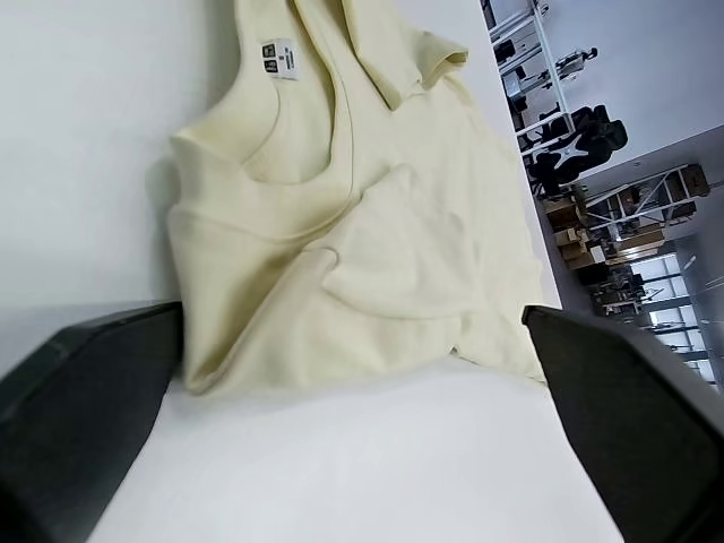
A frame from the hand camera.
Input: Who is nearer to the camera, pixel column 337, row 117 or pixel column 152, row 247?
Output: pixel column 152, row 247
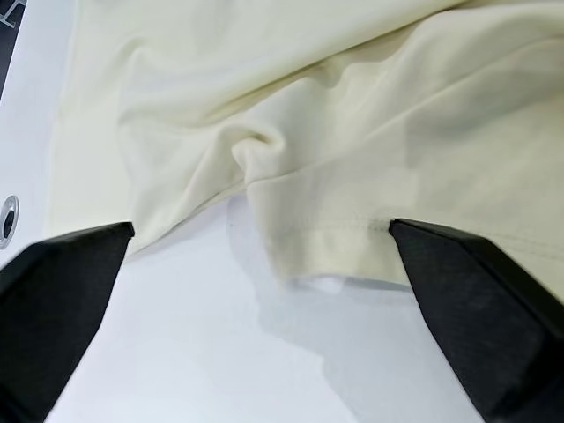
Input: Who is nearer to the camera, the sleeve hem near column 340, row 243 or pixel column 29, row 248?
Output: pixel column 29, row 248
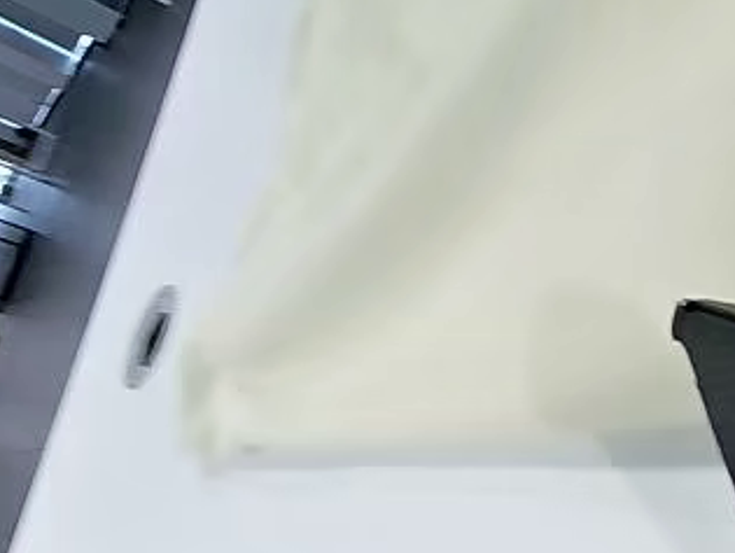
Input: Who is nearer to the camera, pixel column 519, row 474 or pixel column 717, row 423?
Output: pixel column 717, row 423
